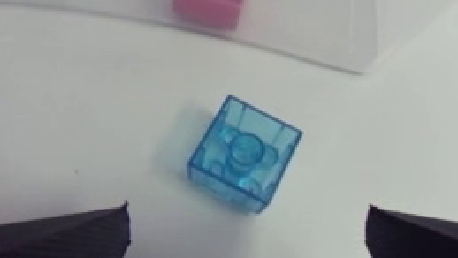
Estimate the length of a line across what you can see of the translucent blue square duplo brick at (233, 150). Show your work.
True size ≈ 3.0 cm
Endpoints: (206, 136), (281, 175)
Size in pixels = sqrt((281 - 206)^2 + (175 - 136)^2) = 85 px
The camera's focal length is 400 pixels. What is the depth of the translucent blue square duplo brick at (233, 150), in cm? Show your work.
Depth = focal length * true size / size in pixels = 400 * 3.0 / 85 = 14.1 cm
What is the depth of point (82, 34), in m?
0.177
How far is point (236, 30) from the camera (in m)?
0.181
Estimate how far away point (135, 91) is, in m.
0.169
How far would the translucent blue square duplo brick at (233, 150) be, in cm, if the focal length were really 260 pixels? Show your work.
Depth = focal length * true size / size in pixels = 260 * 3.0 / 85 = 9.2 cm
